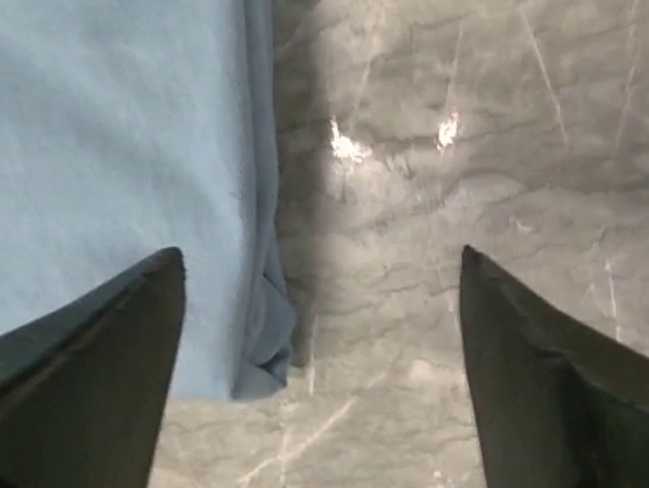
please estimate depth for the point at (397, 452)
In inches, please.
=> 8.9
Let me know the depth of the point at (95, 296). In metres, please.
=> 0.117
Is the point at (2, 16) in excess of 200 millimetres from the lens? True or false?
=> False.
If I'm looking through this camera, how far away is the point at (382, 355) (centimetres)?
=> 21.2
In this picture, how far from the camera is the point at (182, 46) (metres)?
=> 0.159
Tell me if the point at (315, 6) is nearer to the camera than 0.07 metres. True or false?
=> False.
